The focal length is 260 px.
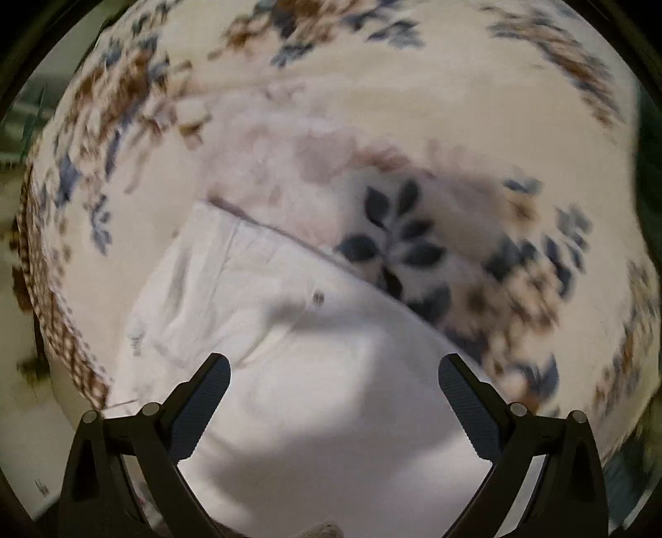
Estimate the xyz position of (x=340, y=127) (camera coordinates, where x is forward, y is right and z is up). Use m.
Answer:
(0.136, 0.004, 0.095)

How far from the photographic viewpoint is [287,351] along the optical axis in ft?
0.518

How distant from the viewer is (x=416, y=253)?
0.473 ft

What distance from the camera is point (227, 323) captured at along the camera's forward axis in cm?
15.8

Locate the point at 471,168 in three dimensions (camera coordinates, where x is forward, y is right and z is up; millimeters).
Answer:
(133, 88, 72)

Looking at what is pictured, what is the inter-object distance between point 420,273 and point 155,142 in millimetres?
224

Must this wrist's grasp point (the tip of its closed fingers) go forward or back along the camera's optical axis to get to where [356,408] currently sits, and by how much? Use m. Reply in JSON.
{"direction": "forward", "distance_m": 0.029}

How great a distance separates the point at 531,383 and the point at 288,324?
198mm

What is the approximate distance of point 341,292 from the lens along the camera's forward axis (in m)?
0.150

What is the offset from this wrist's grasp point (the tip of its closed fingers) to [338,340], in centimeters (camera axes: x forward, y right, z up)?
(2.4, 0.3, -0.2)

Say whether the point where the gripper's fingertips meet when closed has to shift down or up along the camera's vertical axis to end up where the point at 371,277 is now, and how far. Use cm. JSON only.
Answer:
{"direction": "up", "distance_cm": 3.7}

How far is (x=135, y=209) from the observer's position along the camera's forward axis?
0.502 ft

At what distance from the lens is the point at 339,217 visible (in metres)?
0.144

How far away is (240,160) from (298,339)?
12.2 centimetres

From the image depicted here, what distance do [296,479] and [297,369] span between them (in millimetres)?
121

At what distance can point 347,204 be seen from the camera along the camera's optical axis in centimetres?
14.3

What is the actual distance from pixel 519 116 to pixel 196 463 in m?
0.429

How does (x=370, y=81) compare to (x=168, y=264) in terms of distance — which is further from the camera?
(x=168, y=264)

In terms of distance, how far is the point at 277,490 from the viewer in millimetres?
179

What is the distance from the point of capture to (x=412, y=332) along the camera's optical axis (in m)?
0.150

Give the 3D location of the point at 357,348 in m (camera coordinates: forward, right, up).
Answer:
(0.154, 0.015, -0.042)

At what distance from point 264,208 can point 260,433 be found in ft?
0.556

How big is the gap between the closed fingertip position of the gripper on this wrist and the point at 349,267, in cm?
4.7
